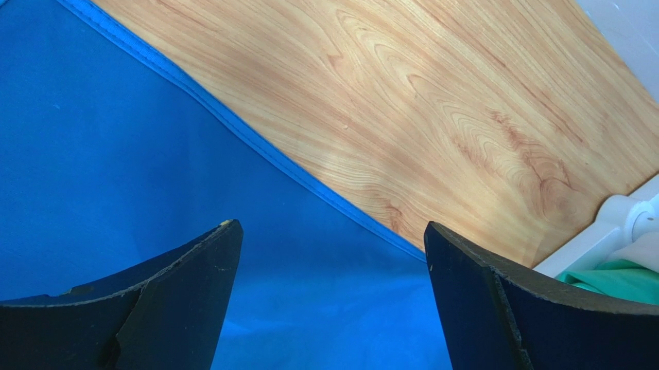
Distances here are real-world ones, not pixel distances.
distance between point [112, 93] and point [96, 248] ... 7.5 centimeters
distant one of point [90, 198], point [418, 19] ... Point [418, 19]
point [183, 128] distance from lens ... 17.1 centimeters
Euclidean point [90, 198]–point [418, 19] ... 21.9 centimeters
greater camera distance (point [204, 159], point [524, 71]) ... Point [524, 71]
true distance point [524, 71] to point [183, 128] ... 26.1 centimeters
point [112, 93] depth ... 15.6 centimeters
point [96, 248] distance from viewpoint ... 16.1 centimeters
